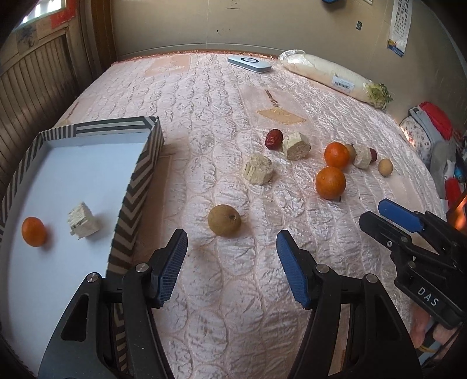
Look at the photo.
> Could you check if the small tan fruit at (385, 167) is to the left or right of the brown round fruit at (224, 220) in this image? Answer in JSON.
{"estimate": "right"}
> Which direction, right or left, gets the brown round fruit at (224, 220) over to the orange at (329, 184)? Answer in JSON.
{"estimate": "right"}
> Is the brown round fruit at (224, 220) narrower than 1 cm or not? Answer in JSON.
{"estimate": false}
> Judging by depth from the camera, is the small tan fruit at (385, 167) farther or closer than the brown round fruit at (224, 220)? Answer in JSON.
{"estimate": "farther"}
